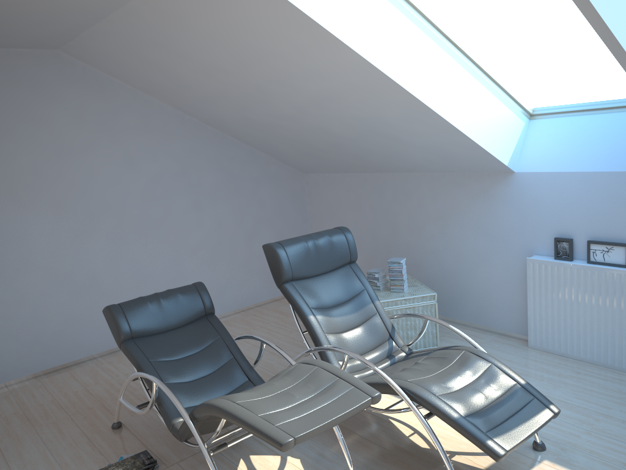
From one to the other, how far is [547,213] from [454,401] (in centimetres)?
221

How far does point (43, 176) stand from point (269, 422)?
3614 mm

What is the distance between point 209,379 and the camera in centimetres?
359

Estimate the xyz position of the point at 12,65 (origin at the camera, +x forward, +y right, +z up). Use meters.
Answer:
(4.71, -2.61, 1.47)

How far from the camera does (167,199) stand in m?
5.72

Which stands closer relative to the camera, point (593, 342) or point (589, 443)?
point (589, 443)

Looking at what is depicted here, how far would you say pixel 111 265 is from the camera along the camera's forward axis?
5.40m

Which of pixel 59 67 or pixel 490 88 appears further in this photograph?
pixel 59 67

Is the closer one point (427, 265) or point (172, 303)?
point (172, 303)

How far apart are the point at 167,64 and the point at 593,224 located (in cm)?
364

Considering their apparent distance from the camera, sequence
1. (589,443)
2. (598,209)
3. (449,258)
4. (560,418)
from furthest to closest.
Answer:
(449,258)
(598,209)
(560,418)
(589,443)

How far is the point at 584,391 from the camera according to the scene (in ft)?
12.7

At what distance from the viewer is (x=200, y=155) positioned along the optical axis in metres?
5.91

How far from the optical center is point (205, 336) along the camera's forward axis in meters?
3.84

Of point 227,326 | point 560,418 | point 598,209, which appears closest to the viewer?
point 560,418

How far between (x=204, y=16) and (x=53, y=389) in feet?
11.2

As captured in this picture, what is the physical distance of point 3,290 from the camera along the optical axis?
189 inches

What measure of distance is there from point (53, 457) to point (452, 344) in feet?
10.8

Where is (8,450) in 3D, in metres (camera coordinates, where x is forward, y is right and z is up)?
(3.79, -2.13, -1.51)

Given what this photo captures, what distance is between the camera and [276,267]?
3.76 meters

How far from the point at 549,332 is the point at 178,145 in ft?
13.2

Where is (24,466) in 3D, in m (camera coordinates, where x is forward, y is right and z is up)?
(3.59, -1.91, -1.53)

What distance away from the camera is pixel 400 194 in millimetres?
5674
